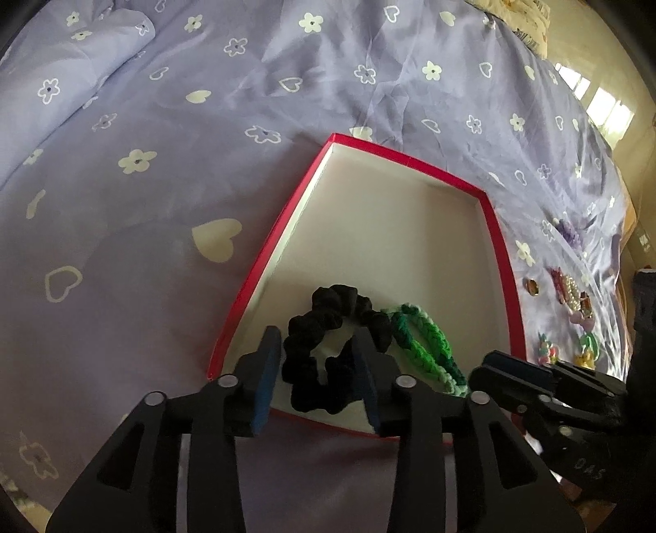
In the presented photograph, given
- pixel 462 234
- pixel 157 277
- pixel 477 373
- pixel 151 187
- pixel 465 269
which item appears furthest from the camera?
pixel 462 234

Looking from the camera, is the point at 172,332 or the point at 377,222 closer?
the point at 172,332

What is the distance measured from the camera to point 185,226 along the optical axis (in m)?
0.174

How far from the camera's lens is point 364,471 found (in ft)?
0.323

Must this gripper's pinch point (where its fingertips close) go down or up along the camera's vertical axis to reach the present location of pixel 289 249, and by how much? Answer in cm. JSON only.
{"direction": "up", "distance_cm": 5.1}

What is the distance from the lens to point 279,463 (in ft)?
0.335

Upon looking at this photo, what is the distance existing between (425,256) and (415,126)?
10.18 inches

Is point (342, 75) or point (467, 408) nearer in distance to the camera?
point (467, 408)

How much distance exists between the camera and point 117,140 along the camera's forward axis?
0.671ft

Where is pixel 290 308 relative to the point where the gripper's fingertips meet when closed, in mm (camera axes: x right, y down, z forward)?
(-17, -9, 36)

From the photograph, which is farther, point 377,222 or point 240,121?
point 240,121

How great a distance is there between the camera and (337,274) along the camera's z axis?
18.9 centimetres

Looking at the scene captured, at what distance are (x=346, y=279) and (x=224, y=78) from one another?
37.1 centimetres

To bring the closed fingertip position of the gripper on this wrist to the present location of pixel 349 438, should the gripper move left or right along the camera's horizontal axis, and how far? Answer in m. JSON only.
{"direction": "right", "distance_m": 0.019}

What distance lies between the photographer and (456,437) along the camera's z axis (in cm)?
6.0

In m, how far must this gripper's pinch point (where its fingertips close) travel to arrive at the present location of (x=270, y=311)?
0.044

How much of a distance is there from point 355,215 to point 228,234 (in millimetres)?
116

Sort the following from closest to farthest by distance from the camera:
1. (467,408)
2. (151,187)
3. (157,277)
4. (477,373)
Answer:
1. (467,408)
2. (477,373)
3. (157,277)
4. (151,187)

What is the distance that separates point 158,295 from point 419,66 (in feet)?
1.737

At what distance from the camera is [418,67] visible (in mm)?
331

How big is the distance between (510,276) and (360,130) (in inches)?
10.80

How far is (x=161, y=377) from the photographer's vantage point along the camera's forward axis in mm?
114

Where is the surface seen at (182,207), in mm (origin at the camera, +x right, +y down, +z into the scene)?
(-110, -51, 183)

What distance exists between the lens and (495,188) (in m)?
0.316

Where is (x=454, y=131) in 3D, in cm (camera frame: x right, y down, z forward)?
(25.2, -25.3, 36.3)

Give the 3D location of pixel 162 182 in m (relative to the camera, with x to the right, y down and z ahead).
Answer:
(-0.140, -0.080, 0.191)

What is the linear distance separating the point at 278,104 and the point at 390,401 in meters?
0.366
